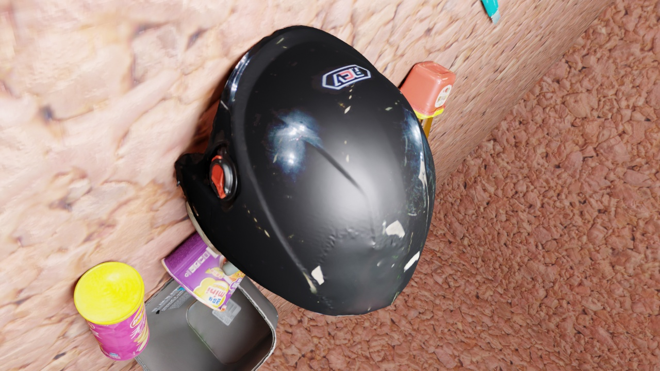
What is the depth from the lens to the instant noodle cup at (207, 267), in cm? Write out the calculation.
Opposite edges: (167, 256), (225, 308)
True size across the line of sight ~ 11.1 cm
Size in the image = sqrt((225 - 167)**2 + (308 - 256)**2) = 78 px
Focal length ~ 470 px
Distance = focal length * true size / size in the image = 470 * 11.1 / 78 = 66.9 cm
